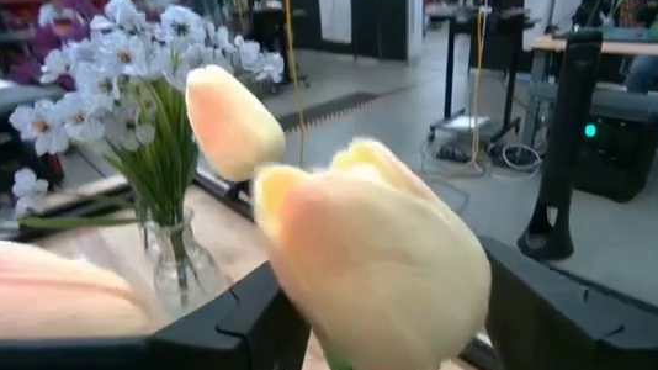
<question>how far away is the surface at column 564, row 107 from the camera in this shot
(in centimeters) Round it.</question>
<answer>160 centimeters</answer>
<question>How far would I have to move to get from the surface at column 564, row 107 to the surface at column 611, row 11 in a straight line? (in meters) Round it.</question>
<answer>1.40 meters</answer>
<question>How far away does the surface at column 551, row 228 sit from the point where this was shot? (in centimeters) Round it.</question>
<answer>191 centimeters</answer>
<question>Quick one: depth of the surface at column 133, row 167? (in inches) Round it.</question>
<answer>15 inches</answer>
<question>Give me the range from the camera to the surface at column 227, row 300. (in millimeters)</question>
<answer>72 millimeters</answer>
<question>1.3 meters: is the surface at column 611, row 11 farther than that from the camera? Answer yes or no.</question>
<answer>yes</answer>
